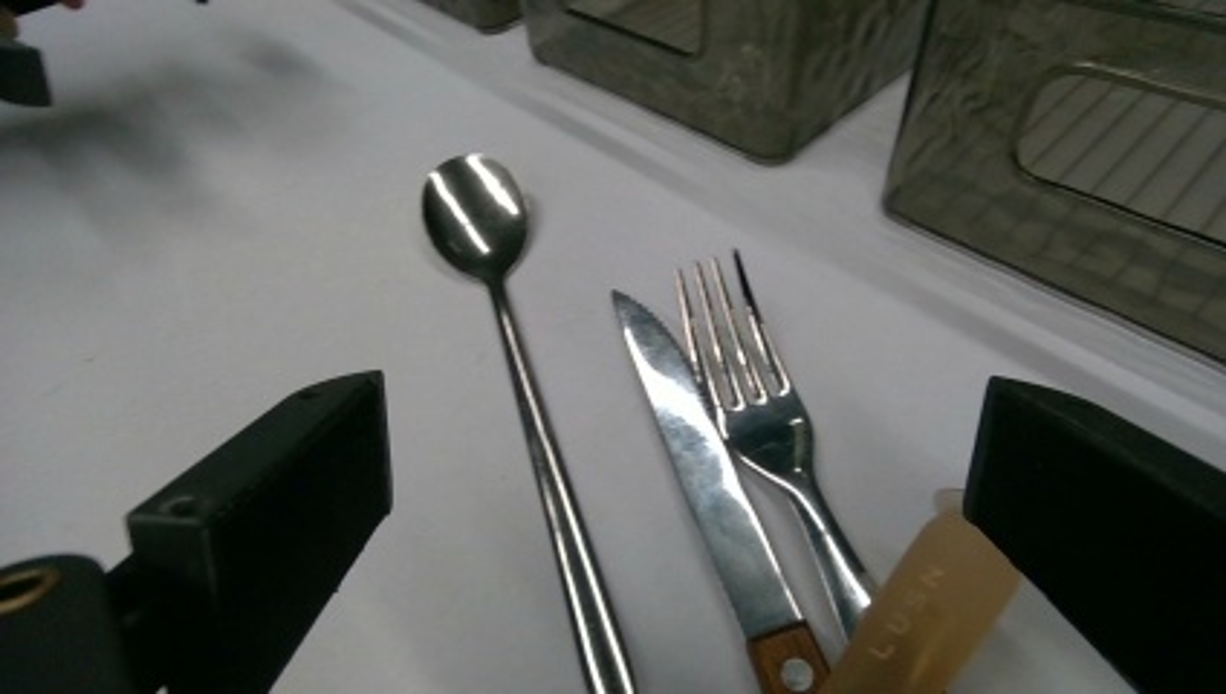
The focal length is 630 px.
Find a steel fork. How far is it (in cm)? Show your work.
Position in the image: (759, 412)
Endpoints: (745, 462), (812, 433)
Apparent size = sqrt((812 - 745)^2 + (462 - 433)^2) = 73 px
True size ≈ 1.9 cm
Depth = focal length * true size / apparent size = 630 * 1.9 / 73 = 16.4 cm
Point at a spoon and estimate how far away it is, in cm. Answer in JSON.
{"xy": [475, 209], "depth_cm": 21.4}
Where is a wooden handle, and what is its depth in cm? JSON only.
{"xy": [785, 654], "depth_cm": 12.2}
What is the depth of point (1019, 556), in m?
0.08
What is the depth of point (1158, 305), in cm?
16.2
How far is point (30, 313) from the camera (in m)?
0.23
